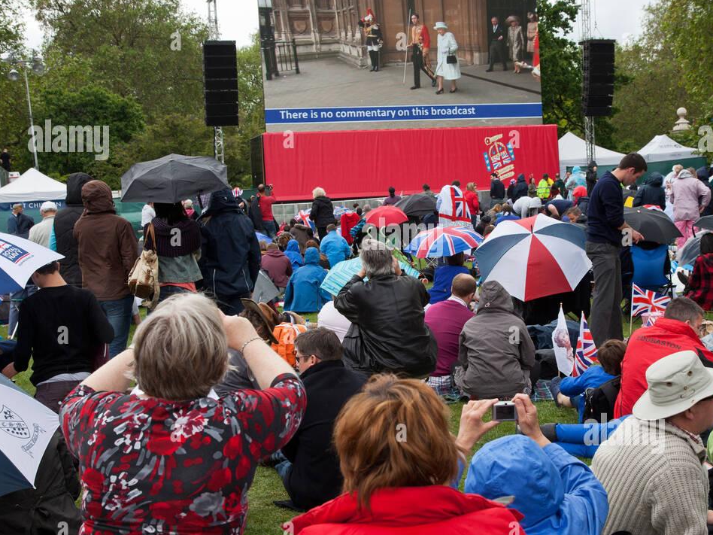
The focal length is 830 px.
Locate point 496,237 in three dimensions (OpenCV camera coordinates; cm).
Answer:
(133, -29, 780)

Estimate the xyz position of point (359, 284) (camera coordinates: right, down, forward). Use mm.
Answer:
(26, 119, 5945)

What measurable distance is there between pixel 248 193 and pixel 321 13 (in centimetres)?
1373

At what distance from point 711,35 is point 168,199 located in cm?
2503

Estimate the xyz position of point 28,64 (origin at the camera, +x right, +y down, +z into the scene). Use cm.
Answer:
(-1159, -719, 3005)

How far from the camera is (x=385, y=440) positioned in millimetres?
2006

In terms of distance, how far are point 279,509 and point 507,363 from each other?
7.19ft

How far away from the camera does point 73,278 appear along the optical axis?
8.18 metres

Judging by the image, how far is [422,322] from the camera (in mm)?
6027

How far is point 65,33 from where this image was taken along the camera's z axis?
169 ft

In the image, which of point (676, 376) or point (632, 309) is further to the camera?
point (632, 309)

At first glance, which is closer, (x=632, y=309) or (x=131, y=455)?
(x=131, y=455)

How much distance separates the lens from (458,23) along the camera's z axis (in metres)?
29.1

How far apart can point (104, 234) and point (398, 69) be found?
77.8ft

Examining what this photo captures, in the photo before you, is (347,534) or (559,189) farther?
(559,189)

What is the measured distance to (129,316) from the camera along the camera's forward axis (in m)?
7.07

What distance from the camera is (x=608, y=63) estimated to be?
24566 millimetres

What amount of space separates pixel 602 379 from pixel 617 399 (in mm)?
657

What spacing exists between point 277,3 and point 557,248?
2206 cm

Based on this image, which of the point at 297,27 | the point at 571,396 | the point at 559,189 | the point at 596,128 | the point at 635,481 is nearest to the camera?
the point at 635,481

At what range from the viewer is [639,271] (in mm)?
9303

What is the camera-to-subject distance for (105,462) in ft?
7.34

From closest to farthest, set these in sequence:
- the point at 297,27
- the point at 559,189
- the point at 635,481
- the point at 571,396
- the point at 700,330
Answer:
the point at 635,481
the point at 571,396
the point at 700,330
the point at 559,189
the point at 297,27
